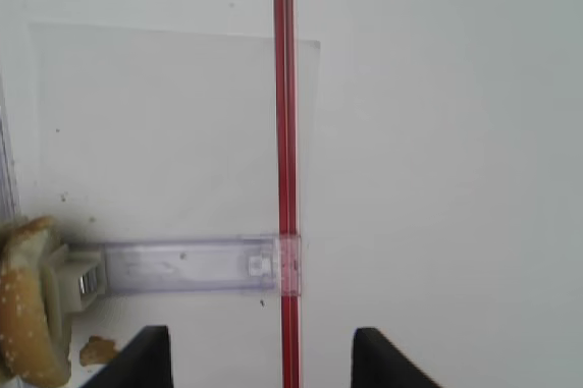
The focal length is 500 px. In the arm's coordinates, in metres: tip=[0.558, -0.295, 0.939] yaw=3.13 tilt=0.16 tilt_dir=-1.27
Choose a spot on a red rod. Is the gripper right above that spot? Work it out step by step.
Red rod: pixel (283, 22)
Spot straight below the gripper: (274, 205)
Gap right in the image ≈ 0.004 m
Gap up in the image ≈ 0.100 m
Image right, in the arm's axes = (cos(yaw), sin(yaw)) = (cos(3.13), sin(3.13)) = (-1.000, 0.012)
Image up, in the arm's axes = (-sin(yaw), cos(yaw)) = (-0.012, -1.000)
Move = gap right × image right + gap up × image up = 0.004 × (-1.000, 0.012) + 0.100 × (-0.012, -1.000) = (-0.005, -0.100) m
New position = tip + move = (0.558, -0.295) + (-0.005, -0.100) = (0.553, -0.395) m
Length of the move = √((-0.005)² + (-0.100)²) = 0.100 m
Lined up (within 0.02 m)? 0.100 ≥ 0.02, so no
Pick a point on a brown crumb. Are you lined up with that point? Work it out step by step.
Brown crumb: pixel (100, 350)
Spot straight below the gripper: (274, 205)
Gap right in the image ≈ -0.107 m
Gap up in the image ≈ -0.093 m
Image right, in the arm's axes = (cos(yaw), sin(yaw)) = (cos(3.13), sin(3.13)) = (-1.000, 0.012)
Image up, in the arm's axes = (-sin(yaw), cos(yaw)) = (-0.012, -1.000)
Move = gap right × image right + gap up × image up = -0.107 × (-1.000, 0.012) + (-0.093) × (-0.012, -1.000) = (0.108, 0.092) m
New position = tip + move = (0.558, -0.295) + (0.108, 0.092) = (0.666, -0.203) m
Length of the move = √(0.108² + 0.092²) = 0.142 m
Lined up (within 0.02 m)? 0.142 ≥ 0.02, so no
